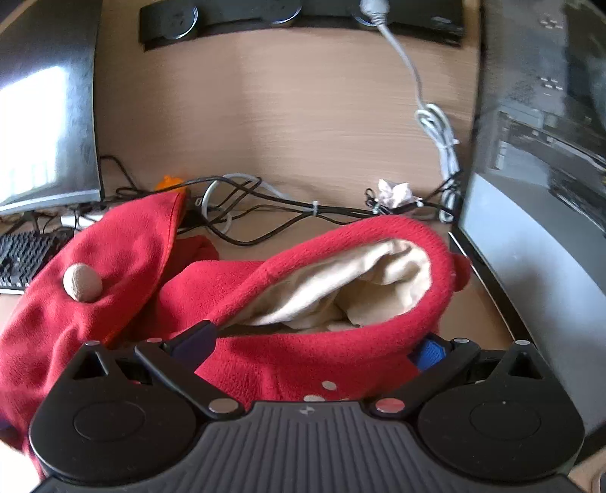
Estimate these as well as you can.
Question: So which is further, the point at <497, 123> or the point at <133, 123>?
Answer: the point at <133, 123>

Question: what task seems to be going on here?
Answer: handling a red fabric item

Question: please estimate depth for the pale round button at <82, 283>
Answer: ~7.8 inches

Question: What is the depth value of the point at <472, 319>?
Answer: ~9.9 inches

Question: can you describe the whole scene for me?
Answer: a red fabric item with a cream lining lies open on a light wooden surface, with a black gripper in front of it. a monitor and part of a keyboard are on the left, and a grey case with a see-through panel is on the right. black and white cables run along the back below a dark power strip.

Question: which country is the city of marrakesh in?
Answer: morocco

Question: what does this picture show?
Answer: a black robot gripper facing a soft red fabric item on a desk with computer gear and cables around it.

